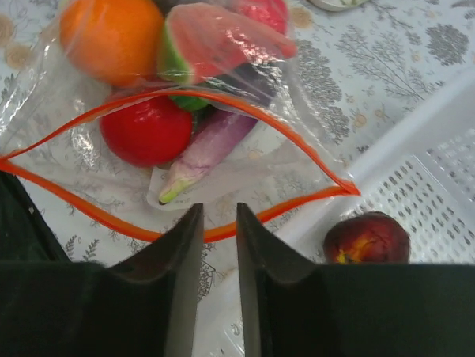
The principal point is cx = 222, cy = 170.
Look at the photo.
Estimate the watermelon slice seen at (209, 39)'s position minus the fingertip point, component-wise along the camera axes x right, y down, z forward, in meters.
Answer: (-0.007, -0.101, 0.044)
The orange ball's position minus the fingertip position, in camera axes x right, y down, z forward, units of meters: what is it?
Answer: (-0.073, -0.117, 0.056)
Give me the position of the red apple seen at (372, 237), taking the gripper's closed fingertip point as the reference, in meters along the camera axes (x right, y down, z forward).
Answer: (0.119, 0.033, 0.091)
